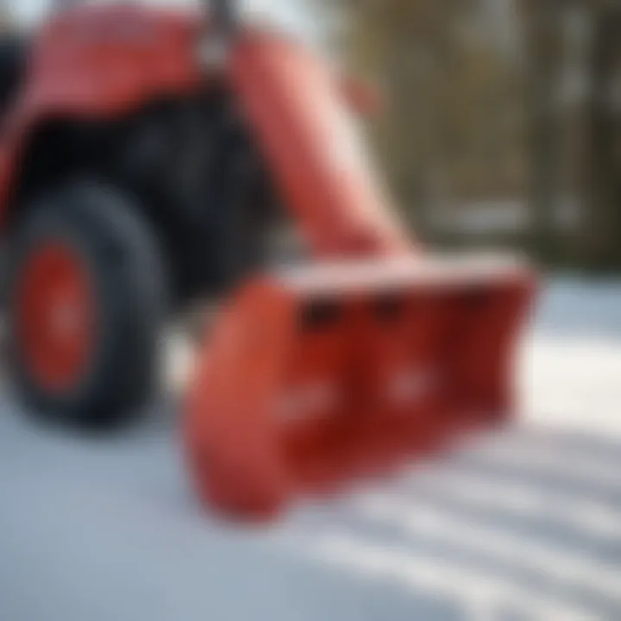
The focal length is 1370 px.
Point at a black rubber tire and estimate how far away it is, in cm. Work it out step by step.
Location: (116, 304)
Edge pixels: (91, 183), (103, 428)
Size in the image = √((103 − 91)² + (428 − 183)²) = 245 px
Physical size ≈ 55.5 cm
Distance from the camera = focal length × physical size / size in the image = 1370 × 55.5 / 245 = 310.3 cm
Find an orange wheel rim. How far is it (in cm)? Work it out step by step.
Location: (56, 317)
Edge pixels: (53, 243), (58, 390)
Size in the image = √((58 − 53)² + (390 − 243)²) = 147 px
Physical size ≈ 34.7 cm
Distance from the camera = focal length × physical size / size in the image = 1370 × 34.7 / 147 = 323.4 cm
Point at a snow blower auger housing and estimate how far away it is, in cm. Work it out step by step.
Location: (348, 373)
Edge pixels: (188, 446), (530, 293)
Size in the image = √((530 − 188)² + (446 − 293)²) = 375 px
Physical size ≈ 82.0 cm
Distance from the camera = focal length × physical size / size in the image = 1370 × 82.0 / 375 = 299.6 cm
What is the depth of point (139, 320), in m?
3.051
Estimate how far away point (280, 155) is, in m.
3.061
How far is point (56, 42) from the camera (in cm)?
332.6
